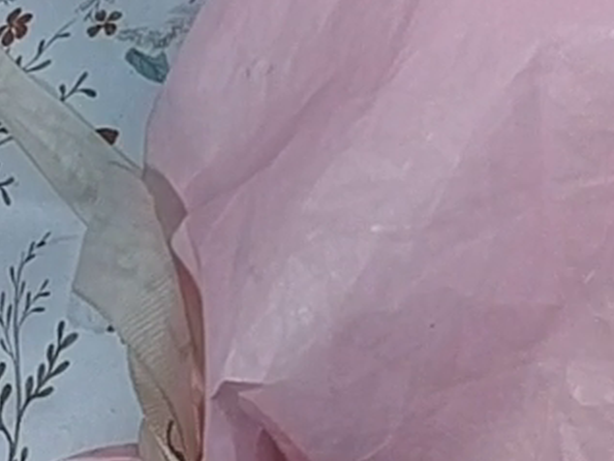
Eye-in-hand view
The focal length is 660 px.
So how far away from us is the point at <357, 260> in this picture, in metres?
0.091 m
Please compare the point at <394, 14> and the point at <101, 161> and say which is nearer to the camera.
the point at <394, 14>
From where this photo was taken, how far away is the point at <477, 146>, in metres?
0.088 m
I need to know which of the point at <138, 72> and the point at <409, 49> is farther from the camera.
the point at <138, 72>
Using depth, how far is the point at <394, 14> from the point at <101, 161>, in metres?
0.140 m
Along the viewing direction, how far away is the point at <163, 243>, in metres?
0.120 m
